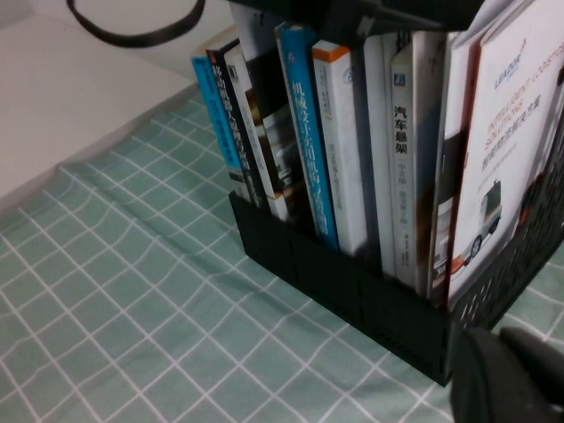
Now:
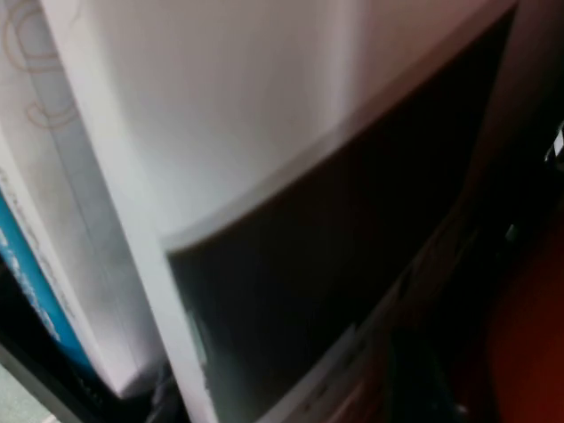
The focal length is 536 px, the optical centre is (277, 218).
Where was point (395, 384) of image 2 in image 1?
on the gripper
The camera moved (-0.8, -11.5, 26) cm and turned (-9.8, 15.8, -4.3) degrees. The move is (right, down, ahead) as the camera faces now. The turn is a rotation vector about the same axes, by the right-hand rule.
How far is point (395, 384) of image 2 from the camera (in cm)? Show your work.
Match in image 1: it moves with the camera, so can't triangulate
Depth: about 9.0 cm
